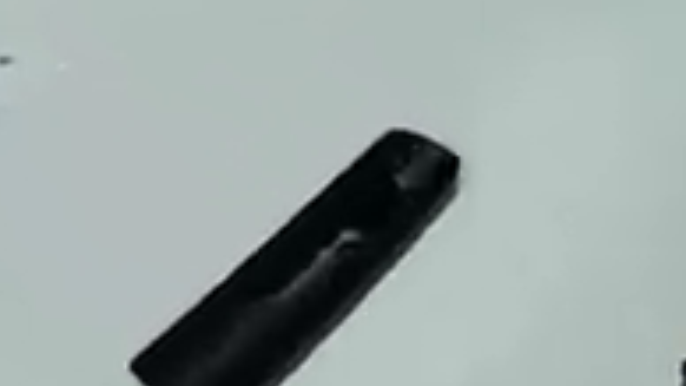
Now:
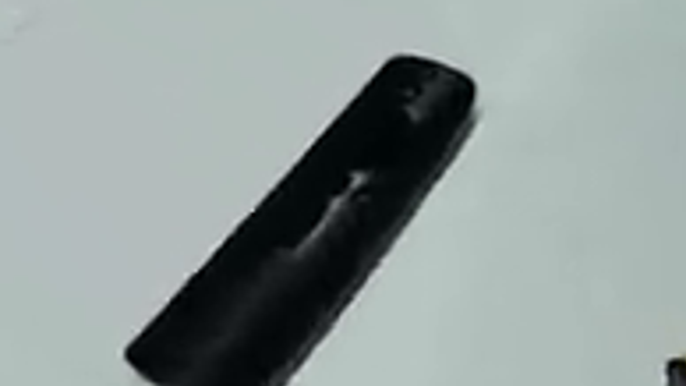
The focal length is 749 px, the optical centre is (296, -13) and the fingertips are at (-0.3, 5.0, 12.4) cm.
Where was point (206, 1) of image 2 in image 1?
[235, 64]
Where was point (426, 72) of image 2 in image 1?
[415, 146]
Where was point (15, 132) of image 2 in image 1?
[57, 170]
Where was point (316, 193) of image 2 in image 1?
[308, 243]
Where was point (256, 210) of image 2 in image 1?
[259, 252]
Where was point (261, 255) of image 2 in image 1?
[257, 291]
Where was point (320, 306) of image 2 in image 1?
[302, 336]
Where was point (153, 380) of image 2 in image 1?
out of view
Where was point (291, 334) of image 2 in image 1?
[276, 358]
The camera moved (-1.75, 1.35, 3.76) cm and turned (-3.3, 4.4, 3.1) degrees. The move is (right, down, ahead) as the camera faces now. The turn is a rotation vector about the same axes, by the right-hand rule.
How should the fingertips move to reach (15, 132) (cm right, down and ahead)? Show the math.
Match in image 1: (57, 170)
Lens distortion: too large to triangulate
Depth ≈ 28.7 cm
Right of the camera ≈ -11.5 cm
Down from the camera ≈ 5.9 cm
From the fingertips = (right, down, depth) - fingertips = (-11.5, 5.9, 28.7) - (-0.3, 5.0, 12.4) = (-11.2, 0.9, 16.3) cm
Is that point where the fingertips would close? no
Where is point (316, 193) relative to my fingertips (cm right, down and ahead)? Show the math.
Match in image 1: (308, 243)
Lens distortion: small
With the camera's turn undone = (308, 243) rotated by (3.3, -4.4, -3.1) degrees = (263, 196)
Parallax in x = 263 - 316 = -53 px
Pixels from centre = 263 - 296 = -33 px
Depth = (focal length * move right - pixels from centre * move ahead) / parallax = (749 * (-1.75) - (-33) * 3.76) / (-53) = (-1310.75 - (-124.08)) / (-53) = -1186.67 / (-53) = 22.4 cm
Right of the camera = (x - centre x) * depth / focal length = (316 - 296) * 22.4 / 749 = 0.6 cm
Down from the camera = (y - centre y) * depth / focal length = (193 - (-13)) * 22.4 / 749 = 6.2 cm
From the fingertips = (right, down, depth) - fingertips = (0.6, 6.2, 22.4) - (-0.3, 5.0, 12.4) = (0.9, 1.2, 10.0) cm
Is that point where the fingertips would close? no
